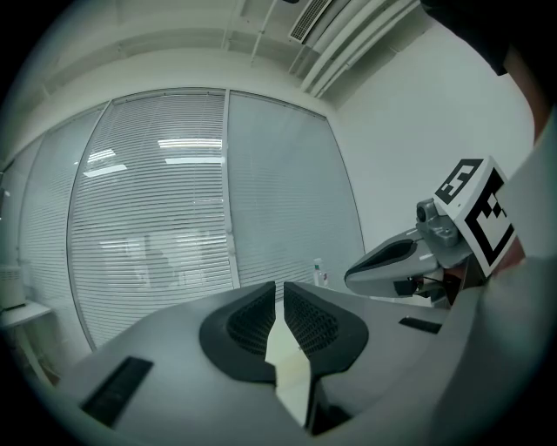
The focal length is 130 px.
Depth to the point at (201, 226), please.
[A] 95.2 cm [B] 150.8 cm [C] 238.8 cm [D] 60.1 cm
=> D
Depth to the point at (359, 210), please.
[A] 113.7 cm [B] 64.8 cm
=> A
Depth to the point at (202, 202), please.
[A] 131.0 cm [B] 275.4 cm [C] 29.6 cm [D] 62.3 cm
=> D
